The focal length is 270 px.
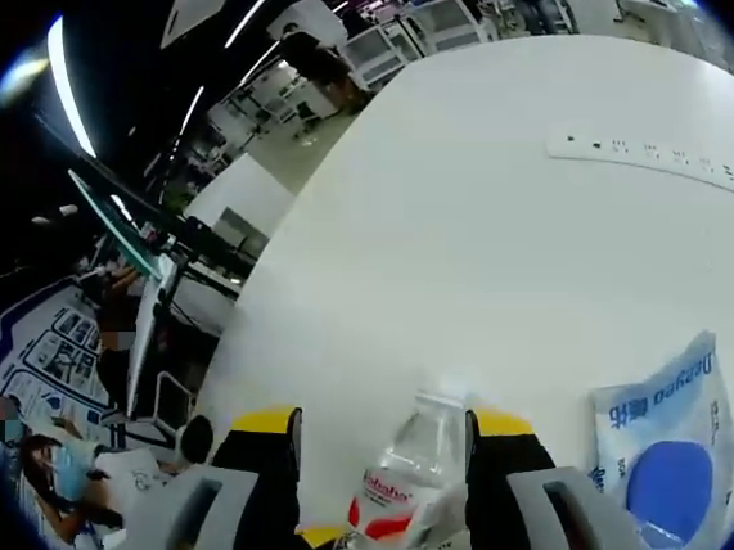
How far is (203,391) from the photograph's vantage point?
0.398 meters

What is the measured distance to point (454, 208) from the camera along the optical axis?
26.8 centimetres

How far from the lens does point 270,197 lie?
5.941 ft

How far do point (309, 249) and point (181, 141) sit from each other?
17.585ft

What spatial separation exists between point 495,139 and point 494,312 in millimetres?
231

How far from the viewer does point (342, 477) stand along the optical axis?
7.28 inches

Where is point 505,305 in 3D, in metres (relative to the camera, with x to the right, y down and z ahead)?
(0.105, 0.022, 0.187)

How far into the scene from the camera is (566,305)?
0.157 meters

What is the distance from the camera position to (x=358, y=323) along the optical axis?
0.265 m

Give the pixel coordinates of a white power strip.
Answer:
(649, 159)

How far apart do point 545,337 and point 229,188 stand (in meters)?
1.917

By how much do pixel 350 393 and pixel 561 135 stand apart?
363 millimetres

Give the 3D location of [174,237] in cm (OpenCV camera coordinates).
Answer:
(-37.9, -8.2, 43.6)

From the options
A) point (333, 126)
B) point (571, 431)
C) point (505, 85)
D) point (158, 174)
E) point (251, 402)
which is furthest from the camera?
point (158, 174)

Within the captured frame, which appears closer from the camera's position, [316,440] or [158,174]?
[316,440]

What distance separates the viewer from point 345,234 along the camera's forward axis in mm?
356

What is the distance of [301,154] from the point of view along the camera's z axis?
3322 mm

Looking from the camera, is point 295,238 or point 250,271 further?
point 250,271
